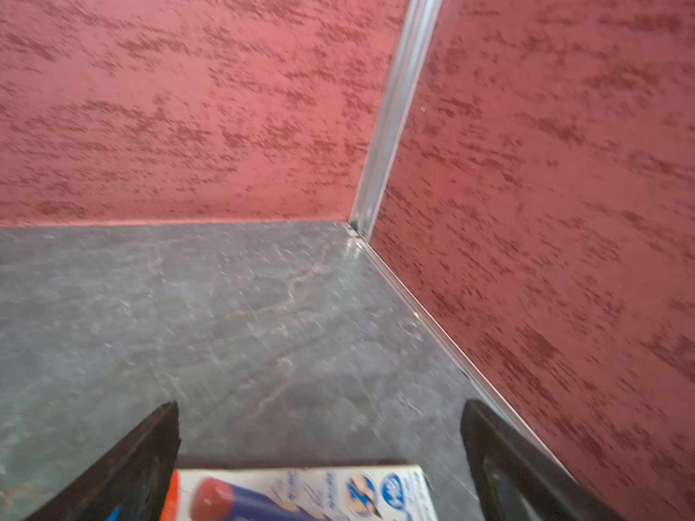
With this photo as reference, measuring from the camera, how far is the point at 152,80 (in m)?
0.321

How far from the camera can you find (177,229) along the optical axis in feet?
1.280

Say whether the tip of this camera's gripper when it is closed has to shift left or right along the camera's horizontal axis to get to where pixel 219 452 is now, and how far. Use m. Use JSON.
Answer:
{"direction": "left", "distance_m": 0.082}

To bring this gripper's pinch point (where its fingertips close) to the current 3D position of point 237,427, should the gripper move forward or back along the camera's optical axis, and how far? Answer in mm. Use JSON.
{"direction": "forward", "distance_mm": 122}

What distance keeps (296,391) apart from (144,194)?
0.333m

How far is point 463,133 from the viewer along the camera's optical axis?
15.56 inches

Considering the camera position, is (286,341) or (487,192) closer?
(286,341)

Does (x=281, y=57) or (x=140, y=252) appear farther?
(x=281, y=57)

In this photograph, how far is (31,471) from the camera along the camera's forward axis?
164 mm

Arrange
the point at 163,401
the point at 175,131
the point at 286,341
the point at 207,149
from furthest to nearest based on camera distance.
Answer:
the point at 207,149 > the point at 175,131 > the point at 286,341 > the point at 163,401

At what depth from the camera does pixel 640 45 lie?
25.7 centimetres

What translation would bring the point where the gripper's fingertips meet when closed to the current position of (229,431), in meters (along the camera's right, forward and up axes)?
(-0.079, 0.118, -0.071)

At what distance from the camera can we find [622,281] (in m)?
0.277

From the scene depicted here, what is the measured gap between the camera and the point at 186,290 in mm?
310

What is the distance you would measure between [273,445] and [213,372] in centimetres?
7.8

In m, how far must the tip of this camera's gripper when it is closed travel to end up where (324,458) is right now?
0.152

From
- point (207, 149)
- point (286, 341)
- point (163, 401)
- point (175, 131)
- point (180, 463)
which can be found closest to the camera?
point (180, 463)

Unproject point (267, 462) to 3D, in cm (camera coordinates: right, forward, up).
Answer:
(-5.8, 20.5, -13.4)

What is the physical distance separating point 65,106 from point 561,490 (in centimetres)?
47.5

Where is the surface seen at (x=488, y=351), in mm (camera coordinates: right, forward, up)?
(172, 387, -104)

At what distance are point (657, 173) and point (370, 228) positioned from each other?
375mm

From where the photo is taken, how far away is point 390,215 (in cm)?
52.7

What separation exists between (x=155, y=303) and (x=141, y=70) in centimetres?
25.0

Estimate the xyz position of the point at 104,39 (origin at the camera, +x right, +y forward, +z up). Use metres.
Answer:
(-0.261, 0.282, 0.221)

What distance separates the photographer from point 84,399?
0.659 ft

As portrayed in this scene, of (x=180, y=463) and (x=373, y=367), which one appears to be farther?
(x=373, y=367)

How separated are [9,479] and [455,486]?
295 mm
